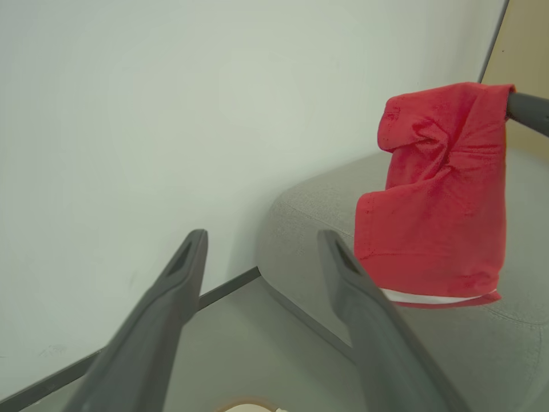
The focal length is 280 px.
estimated depth of the seat seen at <525, 327>: 0.36m.
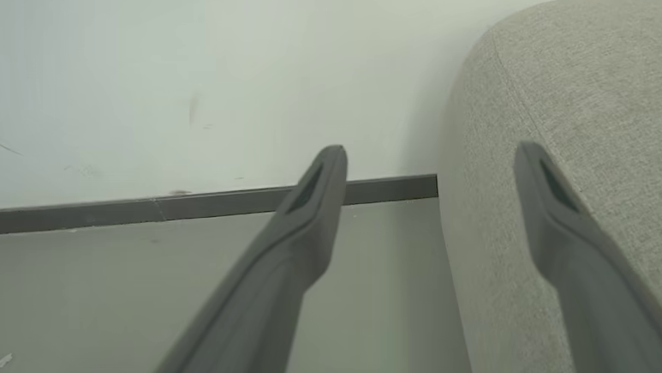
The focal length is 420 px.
estimated depth of the spot at <527, 341>: 0.19m.
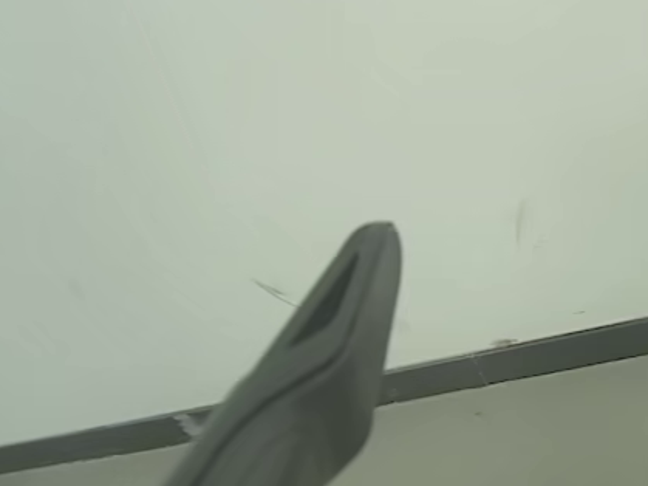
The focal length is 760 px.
estimated depth of the spot at <576, 288>: 0.66m.
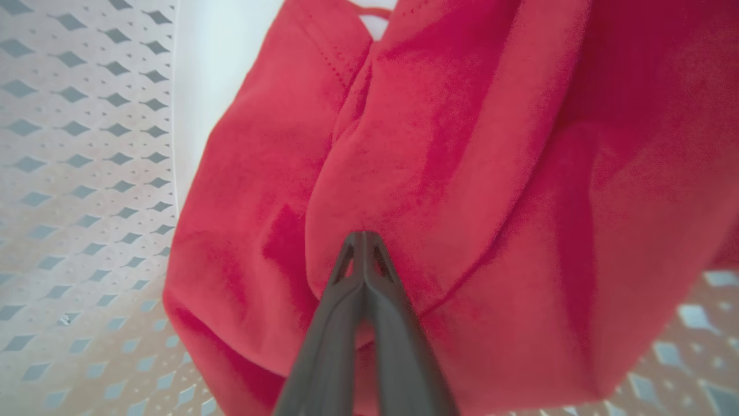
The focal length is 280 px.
estimated depth of the perforated basket wall seen at <87, 173>: 0.11m.
